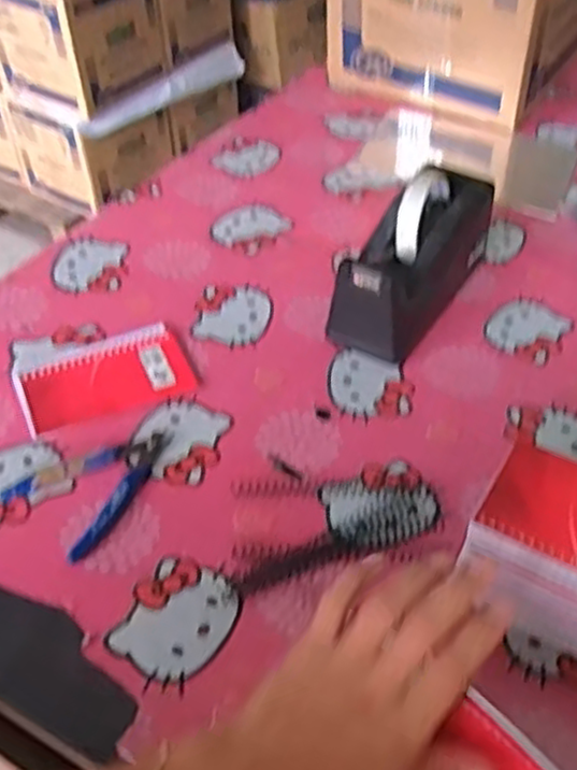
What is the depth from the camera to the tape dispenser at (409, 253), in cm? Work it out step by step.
Edge pixels: (477, 178), (345, 348)
Physical size parallel to the image plane ≈ 19.6 cm
Size in pixels = √((477 − 345)² + (348 − 178)²) = 215 px
Focal length ≈ 770 px
Depth = focal length × physical size / size in pixels = 770 × 19.6 / 215 = 70.2 cm
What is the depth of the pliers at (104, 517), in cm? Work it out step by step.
Edge pixels: (164, 443), (67, 556)
Physical size parallel to the image plane ≈ 10.9 cm
Size in pixels = √((164 − 67)² + (556 − 443)²) = 149 px
Depth = focal length × physical size / size in pixels = 770 × 10.9 / 149 = 56.3 cm
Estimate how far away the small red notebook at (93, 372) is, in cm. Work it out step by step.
Edge pixels: (18, 402), (186, 353)
Physical size parallel to the image plane ≈ 14.5 cm
Size in pixels = √((186 − 18)² + (402 − 353)²) = 175 px
Depth = focal length × physical size / size in pixels = 770 × 14.5 / 175 = 63.8 cm
